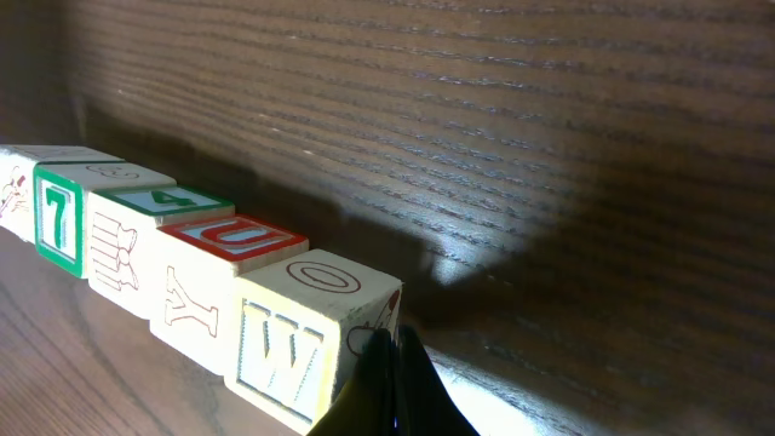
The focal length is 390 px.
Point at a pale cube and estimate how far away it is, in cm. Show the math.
Pixel: (211, 250)
Opposite edges: (163, 340), (248, 217)
Span in pixels = √((248 − 163)² + (340 − 217)²) = 150 px
True span ≈ 3.9 cm
Depth = focal length × true span ÷ span in pixels = 390 × 3.9 ÷ 150 = 10.1 cm
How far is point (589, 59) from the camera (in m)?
0.076
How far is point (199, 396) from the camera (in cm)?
14.9
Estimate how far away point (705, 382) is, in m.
0.075
